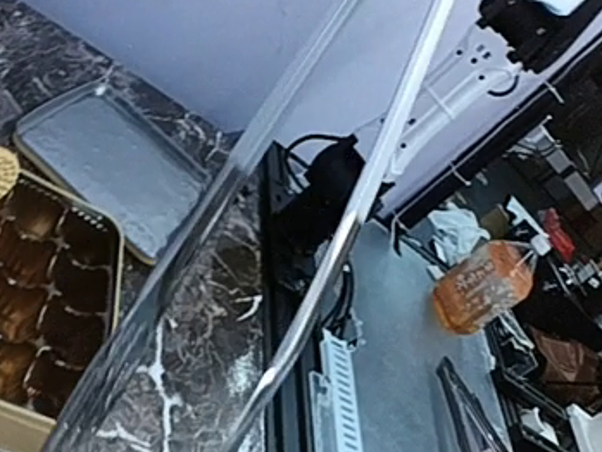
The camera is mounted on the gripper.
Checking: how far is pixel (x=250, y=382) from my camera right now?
About 0.513 m.

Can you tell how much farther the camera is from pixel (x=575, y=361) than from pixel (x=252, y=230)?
Roughly 2.800 m farther from the camera.

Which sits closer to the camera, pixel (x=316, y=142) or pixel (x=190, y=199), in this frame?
The closer one is pixel (x=190, y=199).

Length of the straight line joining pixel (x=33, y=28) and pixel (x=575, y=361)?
Close to 3.703 m.

